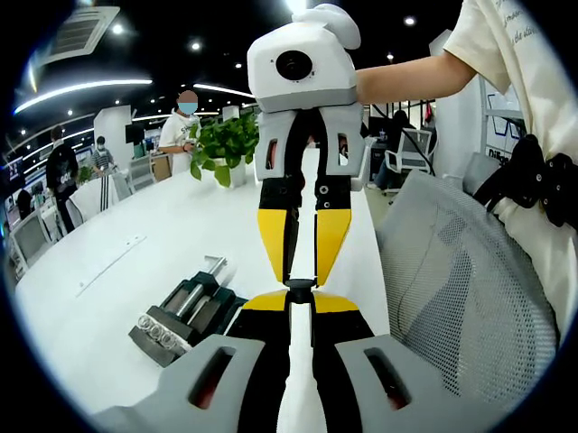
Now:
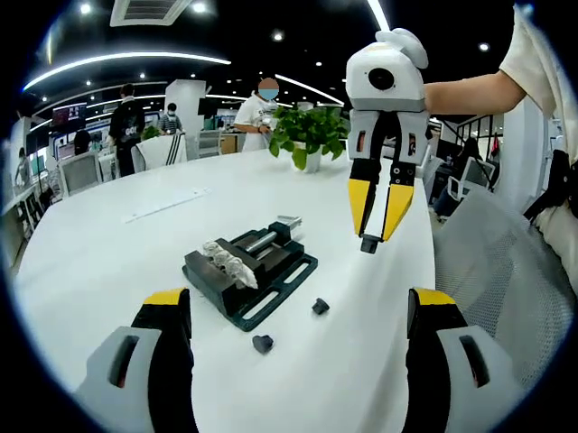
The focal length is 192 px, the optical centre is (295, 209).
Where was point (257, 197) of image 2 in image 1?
[185, 233]
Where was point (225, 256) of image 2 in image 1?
[159, 330]
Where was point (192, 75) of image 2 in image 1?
[117, 101]
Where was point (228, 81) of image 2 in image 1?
[152, 101]
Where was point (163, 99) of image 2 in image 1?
[92, 133]
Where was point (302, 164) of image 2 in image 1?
[227, 181]
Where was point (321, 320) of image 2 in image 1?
hidden
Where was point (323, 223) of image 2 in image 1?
[253, 251]
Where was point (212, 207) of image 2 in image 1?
[145, 258]
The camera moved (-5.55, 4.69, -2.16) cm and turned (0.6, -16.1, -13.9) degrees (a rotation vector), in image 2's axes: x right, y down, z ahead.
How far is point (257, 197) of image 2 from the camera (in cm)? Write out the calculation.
In image 1: (185, 233)
Lens distortion: too large to triangulate
Depth by eye ≈ 51.2 cm
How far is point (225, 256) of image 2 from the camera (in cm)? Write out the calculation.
In image 1: (159, 330)
Lens distortion: too large to triangulate
Depth by eye ≈ 19.8 cm
